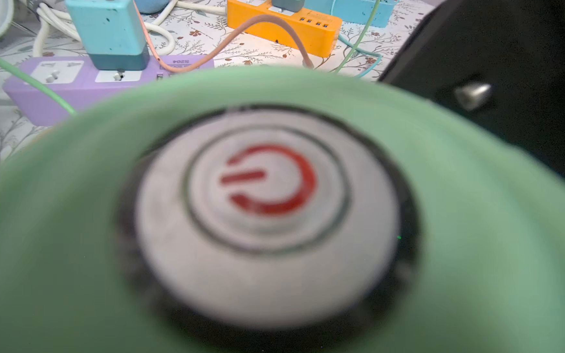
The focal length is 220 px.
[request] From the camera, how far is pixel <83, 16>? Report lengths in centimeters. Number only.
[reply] 13
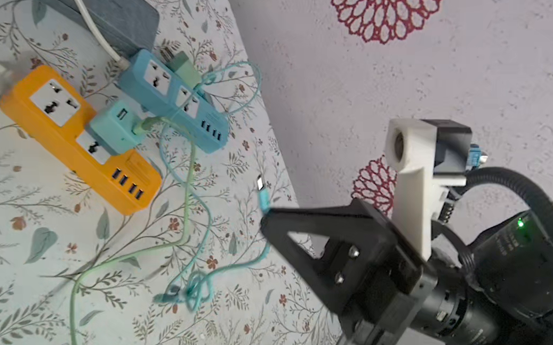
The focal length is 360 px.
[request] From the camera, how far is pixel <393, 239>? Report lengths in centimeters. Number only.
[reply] 22
